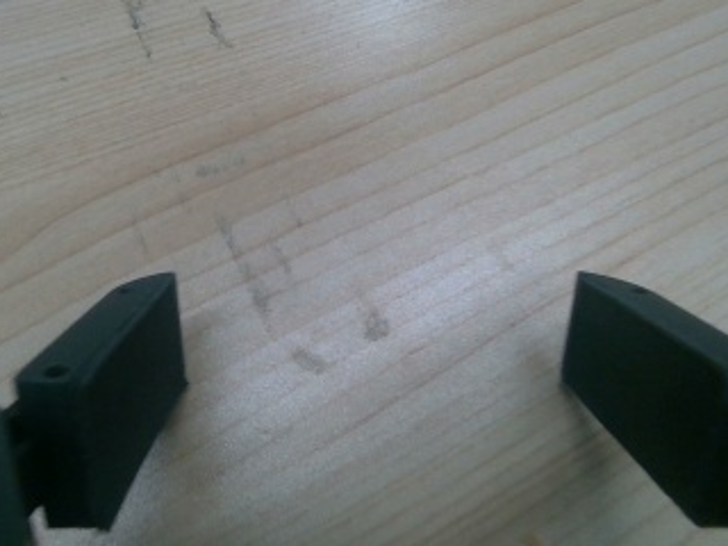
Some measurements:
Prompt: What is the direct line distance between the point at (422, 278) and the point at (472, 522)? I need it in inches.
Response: Somewhere around 2.1 in.

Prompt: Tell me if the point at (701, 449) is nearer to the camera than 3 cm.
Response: No.

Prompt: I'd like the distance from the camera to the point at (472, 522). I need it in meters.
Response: Estimated at 0.101 m.

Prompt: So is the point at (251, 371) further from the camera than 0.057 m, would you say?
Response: Yes.

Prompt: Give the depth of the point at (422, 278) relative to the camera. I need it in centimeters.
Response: 12.1 cm.

